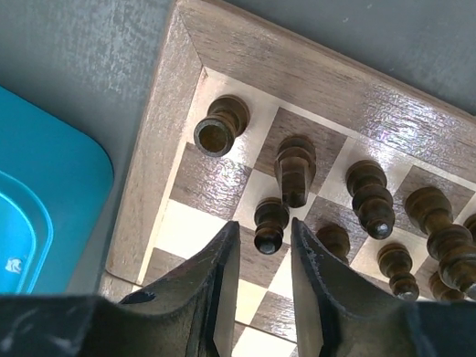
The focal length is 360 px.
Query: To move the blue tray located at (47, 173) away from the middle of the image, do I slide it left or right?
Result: Left.
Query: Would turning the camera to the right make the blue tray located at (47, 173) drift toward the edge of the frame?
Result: Yes.
